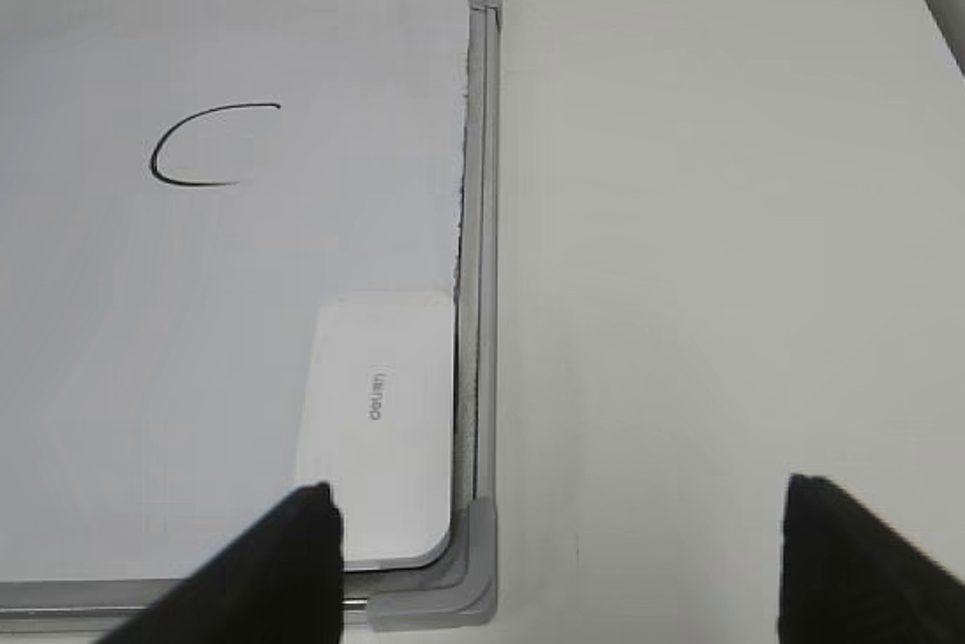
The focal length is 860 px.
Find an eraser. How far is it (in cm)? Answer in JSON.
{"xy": [381, 422], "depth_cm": 35.9}
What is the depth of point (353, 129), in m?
0.498
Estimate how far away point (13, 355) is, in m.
0.399
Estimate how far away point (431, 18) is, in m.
0.566
